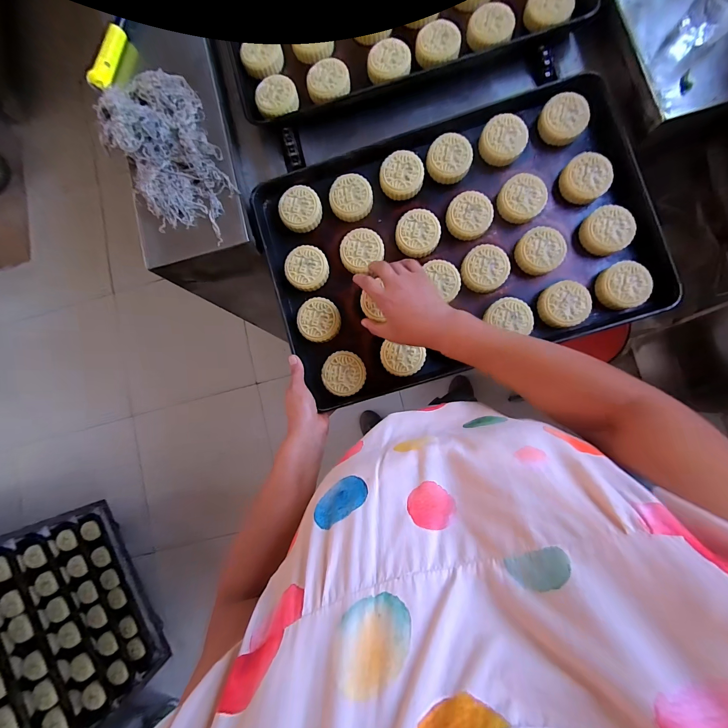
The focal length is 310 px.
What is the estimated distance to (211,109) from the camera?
0.532 meters

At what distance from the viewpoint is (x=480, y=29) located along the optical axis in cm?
51.2

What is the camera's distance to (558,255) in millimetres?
490

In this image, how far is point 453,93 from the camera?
0.562 meters

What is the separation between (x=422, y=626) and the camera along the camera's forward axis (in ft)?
0.561

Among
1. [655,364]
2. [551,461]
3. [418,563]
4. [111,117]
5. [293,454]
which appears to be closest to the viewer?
[418,563]

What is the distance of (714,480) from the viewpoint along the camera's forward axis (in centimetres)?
20.3

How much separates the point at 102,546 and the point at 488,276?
1.610 metres

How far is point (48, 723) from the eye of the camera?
0.851 m

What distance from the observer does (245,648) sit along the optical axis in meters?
0.193

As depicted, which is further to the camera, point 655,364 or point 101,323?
point 101,323

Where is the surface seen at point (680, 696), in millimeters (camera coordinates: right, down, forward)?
(123, 130, 123)

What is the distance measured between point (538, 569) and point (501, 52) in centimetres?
76.5

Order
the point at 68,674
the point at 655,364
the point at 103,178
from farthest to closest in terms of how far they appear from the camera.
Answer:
the point at 103,178, the point at 655,364, the point at 68,674

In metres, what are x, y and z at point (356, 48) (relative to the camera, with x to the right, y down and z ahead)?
(-0.013, -0.550, 0.548)

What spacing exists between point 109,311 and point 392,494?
6.143 ft

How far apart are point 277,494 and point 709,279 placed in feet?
3.703

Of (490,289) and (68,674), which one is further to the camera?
(68,674)

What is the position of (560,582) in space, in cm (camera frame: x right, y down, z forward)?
(10.5, 11.6, 16.8)

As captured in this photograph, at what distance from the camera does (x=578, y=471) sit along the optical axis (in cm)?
21.5

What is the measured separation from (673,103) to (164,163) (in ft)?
2.532

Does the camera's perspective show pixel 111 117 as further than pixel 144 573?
No

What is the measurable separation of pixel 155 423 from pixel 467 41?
1.695 metres
